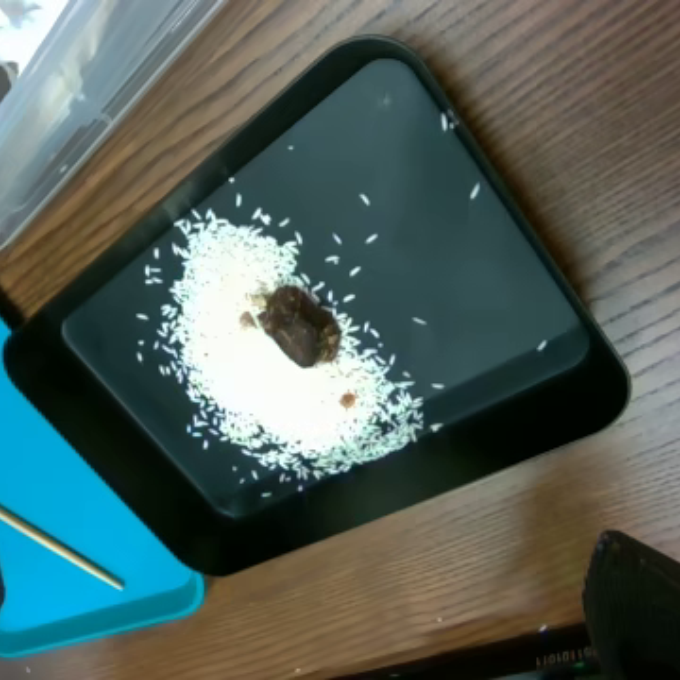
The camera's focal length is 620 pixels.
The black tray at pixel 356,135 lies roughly 0.211 m from the fingertips.
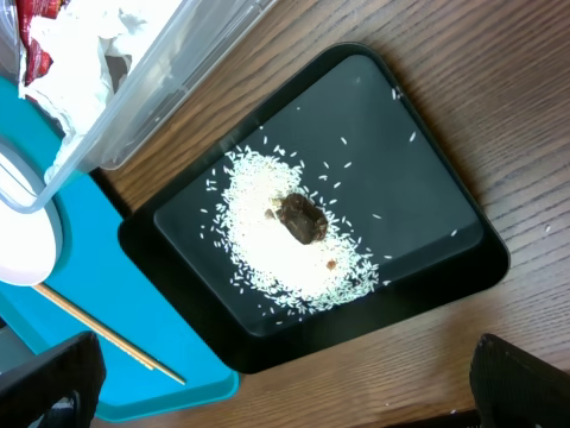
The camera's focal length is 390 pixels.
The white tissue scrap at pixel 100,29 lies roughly 0.262 m from the fingertips.
